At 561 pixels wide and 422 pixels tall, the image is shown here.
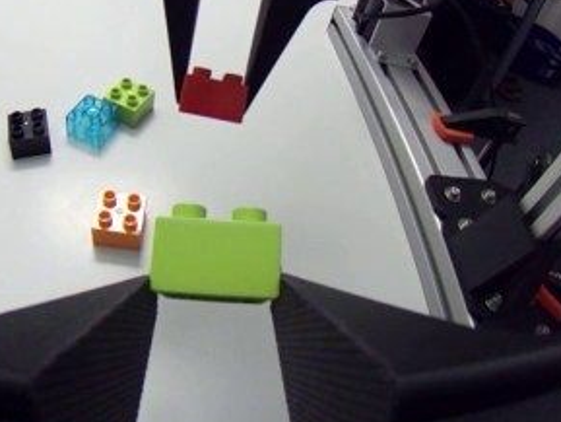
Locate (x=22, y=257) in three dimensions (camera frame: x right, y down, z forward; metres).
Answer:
(-0.160, 0.033, 0.241)

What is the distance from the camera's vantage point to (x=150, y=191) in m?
0.301

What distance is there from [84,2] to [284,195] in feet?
1.092

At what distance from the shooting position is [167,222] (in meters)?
0.109

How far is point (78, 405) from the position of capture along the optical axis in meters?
0.053

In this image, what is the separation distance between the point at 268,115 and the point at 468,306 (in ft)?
0.760

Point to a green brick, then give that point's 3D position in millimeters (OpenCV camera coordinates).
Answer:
(216, 255), at (-16, 11, 109)

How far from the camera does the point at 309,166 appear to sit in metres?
0.360

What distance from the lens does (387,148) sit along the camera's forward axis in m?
0.379

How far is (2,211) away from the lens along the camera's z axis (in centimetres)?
25.5

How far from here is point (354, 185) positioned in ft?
1.182

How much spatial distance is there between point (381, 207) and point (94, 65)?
286 millimetres

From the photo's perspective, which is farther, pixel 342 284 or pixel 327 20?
pixel 327 20

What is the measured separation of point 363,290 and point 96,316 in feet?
0.832

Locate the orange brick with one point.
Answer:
[119, 216]

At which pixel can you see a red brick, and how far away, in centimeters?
(214, 92), 20.3 centimeters

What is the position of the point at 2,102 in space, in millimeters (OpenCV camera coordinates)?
(-232, -89, 310)

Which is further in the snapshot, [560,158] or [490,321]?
[490,321]

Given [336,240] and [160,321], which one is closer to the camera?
[160,321]

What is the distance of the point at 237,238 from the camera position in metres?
0.111
